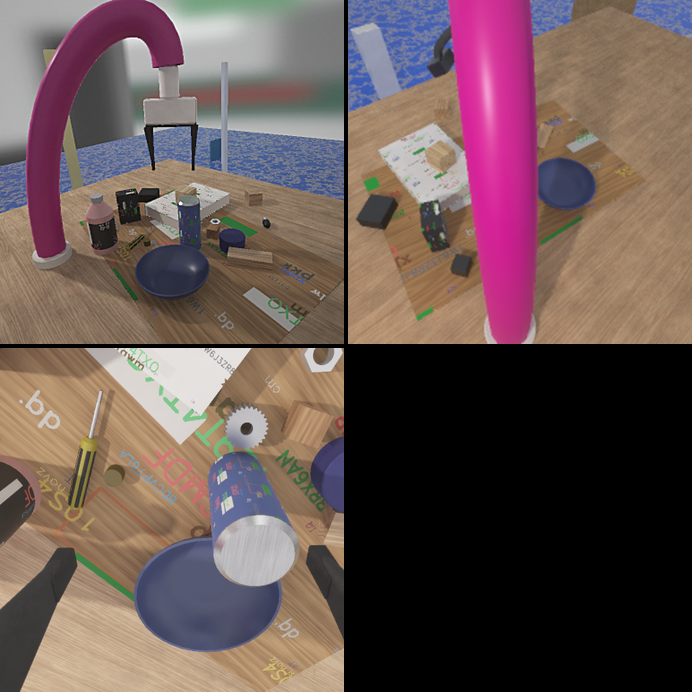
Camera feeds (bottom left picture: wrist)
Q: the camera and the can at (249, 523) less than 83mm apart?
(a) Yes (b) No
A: b
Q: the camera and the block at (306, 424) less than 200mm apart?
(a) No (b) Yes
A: a
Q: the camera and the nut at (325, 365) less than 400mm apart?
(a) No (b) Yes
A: b
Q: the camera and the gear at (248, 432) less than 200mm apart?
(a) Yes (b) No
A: b
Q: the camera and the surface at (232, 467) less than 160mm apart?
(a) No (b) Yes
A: a
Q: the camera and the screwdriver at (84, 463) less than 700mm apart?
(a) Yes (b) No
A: a
